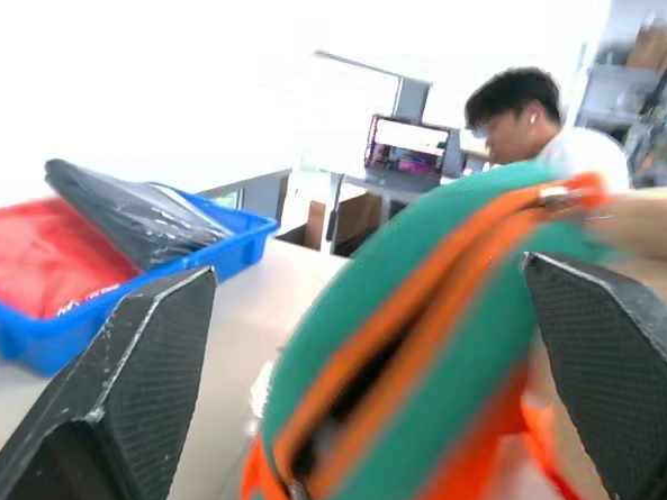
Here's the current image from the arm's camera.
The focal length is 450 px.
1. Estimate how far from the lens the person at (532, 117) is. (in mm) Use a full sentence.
The person at (532, 117) lies at roughly 1147mm from the camera.
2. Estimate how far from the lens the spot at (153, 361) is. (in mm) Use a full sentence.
The spot at (153, 361) lies at roughly 67mm from the camera.
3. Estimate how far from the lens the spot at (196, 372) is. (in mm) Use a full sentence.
The spot at (196, 372) lies at roughly 88mm from the camera.
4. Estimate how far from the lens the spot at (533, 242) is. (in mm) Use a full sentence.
The spot at (533, 242) lies at roughly 111mm from the camera.
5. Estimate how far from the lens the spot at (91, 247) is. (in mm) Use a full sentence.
The spot at (91, 247) lies at roughly 478mm from the camera.
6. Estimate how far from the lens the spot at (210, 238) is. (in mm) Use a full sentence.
The spot at (210, 238) lies at roughly 552mm from the camera.
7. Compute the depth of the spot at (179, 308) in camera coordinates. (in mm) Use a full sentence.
The range from the camera to the spot at (179, 308) is 79mm.
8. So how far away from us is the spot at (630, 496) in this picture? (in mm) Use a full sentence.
The depth at the spot at (630, 496) is 67mm.
